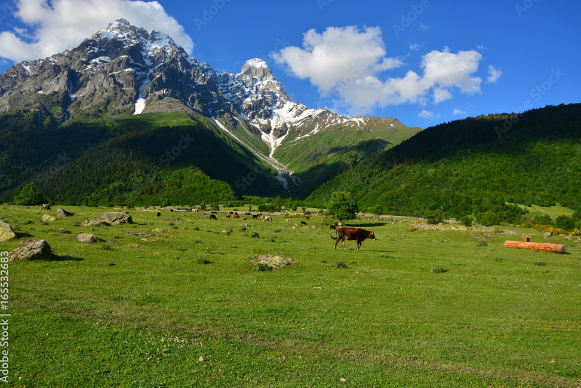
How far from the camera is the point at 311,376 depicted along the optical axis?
9505 mm

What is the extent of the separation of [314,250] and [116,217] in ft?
115

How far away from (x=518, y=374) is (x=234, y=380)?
9.86 metres

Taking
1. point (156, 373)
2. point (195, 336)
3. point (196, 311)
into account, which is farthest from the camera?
point (196, 311)

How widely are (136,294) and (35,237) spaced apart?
20.9 m

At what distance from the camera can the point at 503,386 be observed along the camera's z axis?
9.35 meters

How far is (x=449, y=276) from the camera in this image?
25.8 m

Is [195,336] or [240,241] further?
[240,241]

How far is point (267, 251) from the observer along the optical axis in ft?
108

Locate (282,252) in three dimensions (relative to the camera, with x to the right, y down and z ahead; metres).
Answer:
(-0.91, 6.92, 33.59)

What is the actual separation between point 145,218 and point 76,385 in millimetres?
64639

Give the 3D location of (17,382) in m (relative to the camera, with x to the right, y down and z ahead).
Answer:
(-7.44, 5.13, 7.79)

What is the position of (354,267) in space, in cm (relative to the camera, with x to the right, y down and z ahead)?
(621, 719, 2788)

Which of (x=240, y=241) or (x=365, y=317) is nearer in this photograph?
(x=365, y=317)

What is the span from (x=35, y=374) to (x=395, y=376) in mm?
11014

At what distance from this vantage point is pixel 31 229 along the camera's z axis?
34.5 metres

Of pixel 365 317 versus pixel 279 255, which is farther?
pixel 279 255

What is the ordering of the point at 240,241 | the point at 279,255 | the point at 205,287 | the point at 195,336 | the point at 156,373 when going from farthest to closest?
1. the point at 240,241
2. the point at 279,255
3. the point at 205,287
4. the point at 195,336
5. the point at 156,373

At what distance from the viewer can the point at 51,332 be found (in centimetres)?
1071

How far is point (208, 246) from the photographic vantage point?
3528cm

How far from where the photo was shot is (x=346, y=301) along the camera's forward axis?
716 inches

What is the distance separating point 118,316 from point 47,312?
2.84 meters

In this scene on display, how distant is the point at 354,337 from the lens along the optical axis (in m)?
12.9
